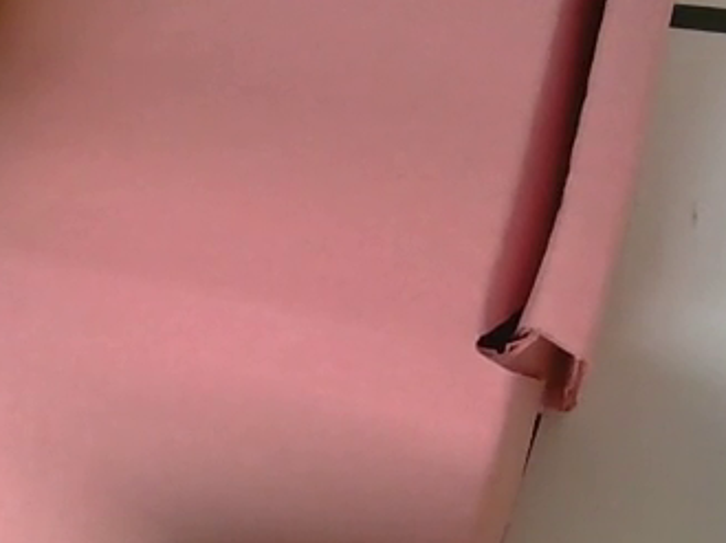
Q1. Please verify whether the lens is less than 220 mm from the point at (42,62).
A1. Yes.

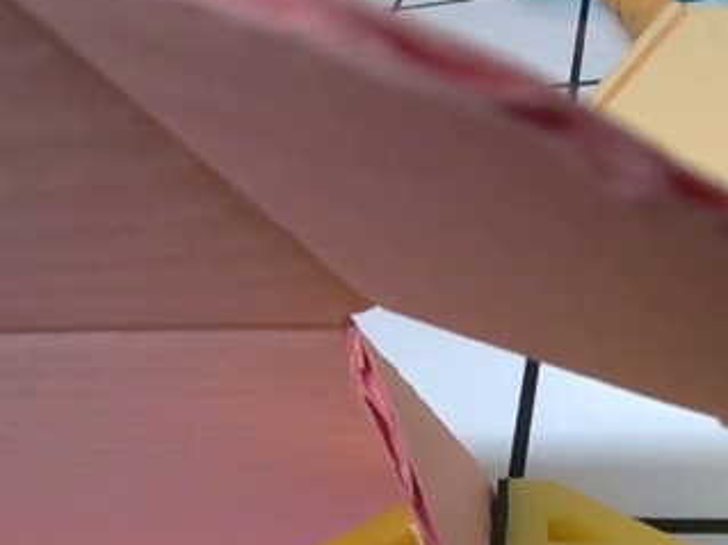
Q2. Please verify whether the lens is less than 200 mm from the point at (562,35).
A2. No.

